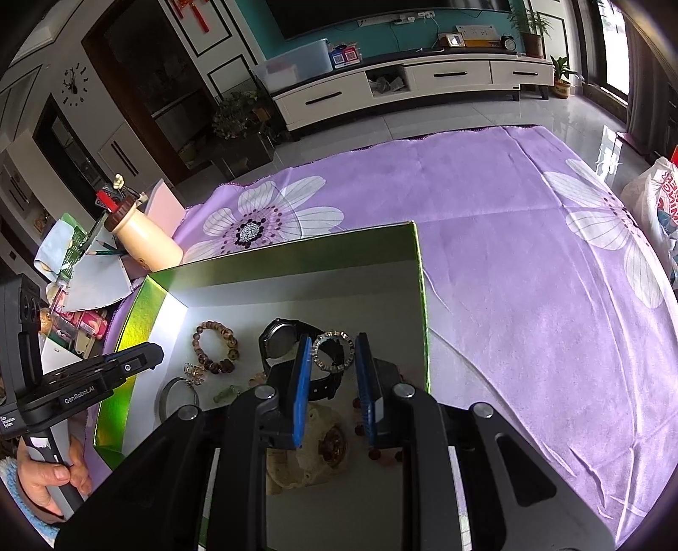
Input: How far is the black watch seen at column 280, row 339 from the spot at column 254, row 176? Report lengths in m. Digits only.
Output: 1.545
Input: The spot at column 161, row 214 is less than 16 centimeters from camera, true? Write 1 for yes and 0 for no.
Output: 0
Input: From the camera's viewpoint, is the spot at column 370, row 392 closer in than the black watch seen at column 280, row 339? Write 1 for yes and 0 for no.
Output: 1
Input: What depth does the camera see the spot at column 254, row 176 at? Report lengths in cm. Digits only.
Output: 150.1
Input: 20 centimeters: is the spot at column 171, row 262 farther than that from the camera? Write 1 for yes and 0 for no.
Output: 1
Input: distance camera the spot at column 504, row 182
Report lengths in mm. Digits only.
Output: 238
